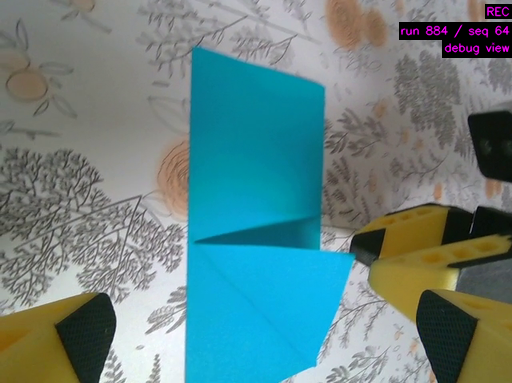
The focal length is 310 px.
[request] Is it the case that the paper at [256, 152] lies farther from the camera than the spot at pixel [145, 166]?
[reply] Yes.
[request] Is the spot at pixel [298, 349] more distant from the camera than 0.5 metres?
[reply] No.
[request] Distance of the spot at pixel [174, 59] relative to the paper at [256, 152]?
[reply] 0.066 metres.
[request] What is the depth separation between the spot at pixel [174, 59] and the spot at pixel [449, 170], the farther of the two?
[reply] 0.208 metres.
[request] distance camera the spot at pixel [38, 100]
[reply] 0.118 metres.
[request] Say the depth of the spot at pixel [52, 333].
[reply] 0.069 metres.
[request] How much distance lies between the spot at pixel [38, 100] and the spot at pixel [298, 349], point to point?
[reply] 0.201 metres.
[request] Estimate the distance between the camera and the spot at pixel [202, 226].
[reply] 0.163 metres.
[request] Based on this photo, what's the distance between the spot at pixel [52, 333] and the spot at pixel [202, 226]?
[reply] 0.096 metres.
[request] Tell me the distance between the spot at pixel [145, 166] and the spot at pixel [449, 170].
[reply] 0.349 metres.
